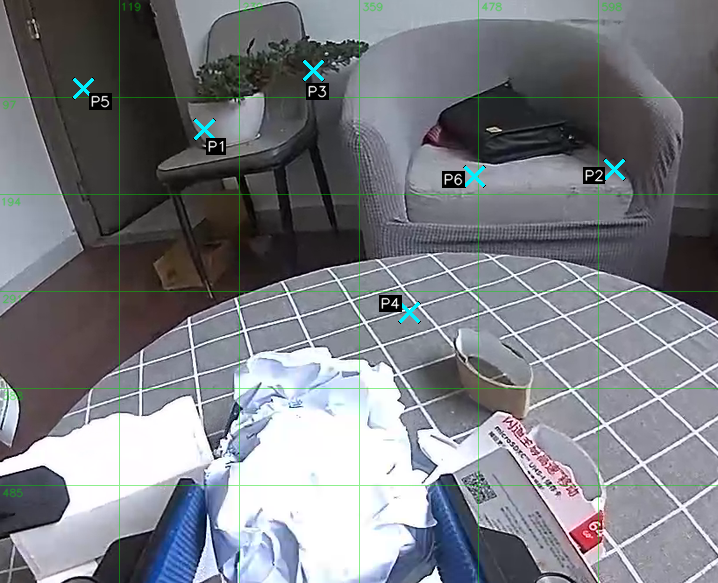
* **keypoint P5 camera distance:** 222 cm
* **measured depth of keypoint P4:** 38 cm
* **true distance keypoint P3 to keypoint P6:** 75 cm
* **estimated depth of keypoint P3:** 157 cm
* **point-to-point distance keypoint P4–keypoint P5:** 249 cm
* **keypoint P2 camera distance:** 106 cm
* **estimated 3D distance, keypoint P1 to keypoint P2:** 109 cm
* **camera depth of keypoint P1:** 146 cm
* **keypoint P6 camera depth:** 110 cm
